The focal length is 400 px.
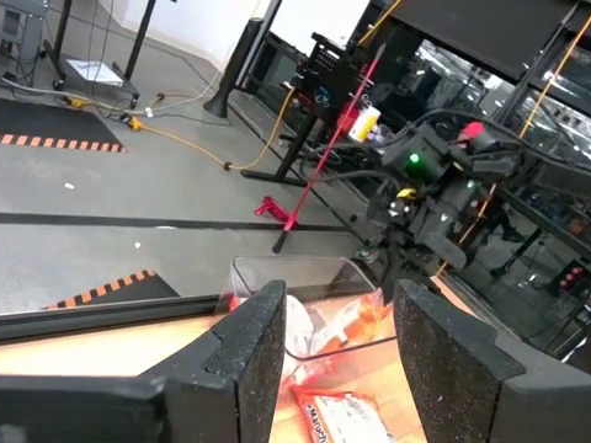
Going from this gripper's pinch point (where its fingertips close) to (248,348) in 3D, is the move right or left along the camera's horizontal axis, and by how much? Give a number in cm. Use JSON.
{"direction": "left", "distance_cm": 2.0}

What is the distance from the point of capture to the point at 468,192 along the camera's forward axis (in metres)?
0.51

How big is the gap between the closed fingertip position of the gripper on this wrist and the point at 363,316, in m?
0.47

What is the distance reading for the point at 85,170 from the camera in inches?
80.48

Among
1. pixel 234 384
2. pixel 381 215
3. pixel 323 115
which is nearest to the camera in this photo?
pixel 234 384

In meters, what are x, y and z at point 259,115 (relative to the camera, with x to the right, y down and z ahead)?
(-0.350, -1.028, 3.870)

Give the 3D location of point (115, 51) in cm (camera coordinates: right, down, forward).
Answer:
(-142.2, -134.5, 315.8)

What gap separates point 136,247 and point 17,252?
1.464ft

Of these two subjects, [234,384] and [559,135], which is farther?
[559,135]

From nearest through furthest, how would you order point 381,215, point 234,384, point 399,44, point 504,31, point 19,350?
point 234,384, point 19,350, point 381,215, point 504,31, point 399,44

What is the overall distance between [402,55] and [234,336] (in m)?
3.73

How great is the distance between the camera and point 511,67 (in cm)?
278.1

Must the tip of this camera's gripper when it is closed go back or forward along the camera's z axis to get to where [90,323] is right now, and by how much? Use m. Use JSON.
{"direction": "forward", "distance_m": 0.301}

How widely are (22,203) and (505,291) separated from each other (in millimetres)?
3344

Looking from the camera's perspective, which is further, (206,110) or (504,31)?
(206,110)

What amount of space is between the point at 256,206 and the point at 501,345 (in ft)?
8.57

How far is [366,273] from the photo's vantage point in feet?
1.97

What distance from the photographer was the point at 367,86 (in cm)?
235.3

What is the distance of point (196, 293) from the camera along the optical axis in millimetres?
1743

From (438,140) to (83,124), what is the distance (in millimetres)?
2412

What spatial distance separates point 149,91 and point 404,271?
3.17 metres

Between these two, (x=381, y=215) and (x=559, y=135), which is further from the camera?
(x=559, y=135)

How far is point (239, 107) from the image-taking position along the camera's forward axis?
12.534 feet

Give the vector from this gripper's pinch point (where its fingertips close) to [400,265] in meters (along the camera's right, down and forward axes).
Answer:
(0.124, 0.036, 0.404)

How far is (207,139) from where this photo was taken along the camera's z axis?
10.192 ft

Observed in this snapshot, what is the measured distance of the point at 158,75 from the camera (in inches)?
141.51

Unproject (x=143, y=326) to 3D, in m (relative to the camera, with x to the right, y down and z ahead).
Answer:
(-0.172, 0.120, 0.452)
